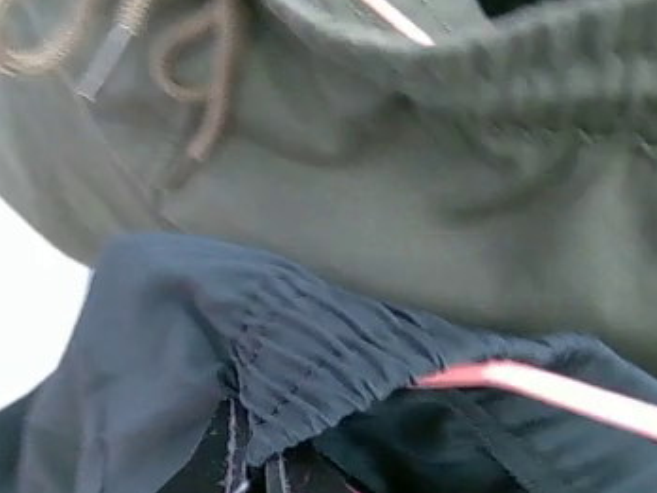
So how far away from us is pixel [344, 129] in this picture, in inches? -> Pixel [344, 129] sits about 9.2 inches away.
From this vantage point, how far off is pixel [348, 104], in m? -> The camera is 0.226 meters from pixel [348, 104].
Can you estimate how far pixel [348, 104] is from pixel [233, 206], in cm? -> Just about 6.1 centimeters.
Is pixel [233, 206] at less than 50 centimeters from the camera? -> yes
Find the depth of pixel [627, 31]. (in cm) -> Roughly 15.0 centimeters.
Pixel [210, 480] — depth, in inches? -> Roughly 3.9 inches.
